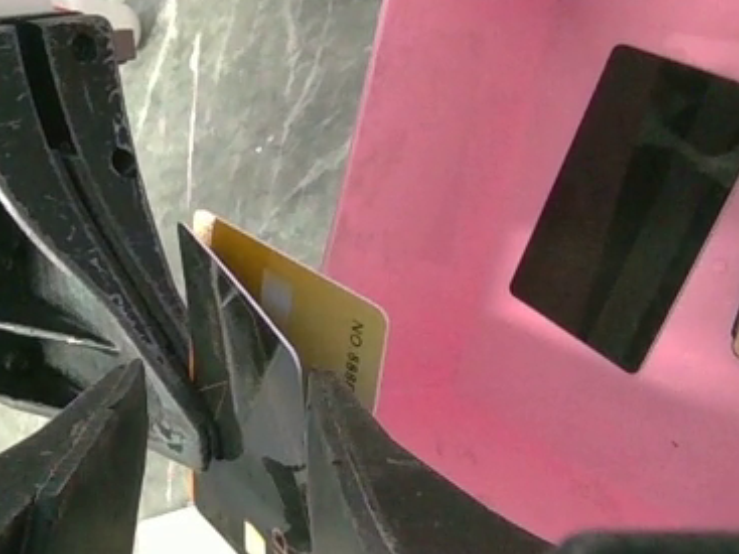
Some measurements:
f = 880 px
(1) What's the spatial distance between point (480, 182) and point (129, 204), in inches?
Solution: ~4.9 in.
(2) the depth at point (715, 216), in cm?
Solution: ~25.1 cm.
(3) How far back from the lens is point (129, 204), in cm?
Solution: ~22.1 cm.
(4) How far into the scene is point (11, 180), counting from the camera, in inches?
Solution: ~8.1 in.
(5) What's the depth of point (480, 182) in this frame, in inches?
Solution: ~11.7 in.
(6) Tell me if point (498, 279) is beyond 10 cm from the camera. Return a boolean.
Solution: True
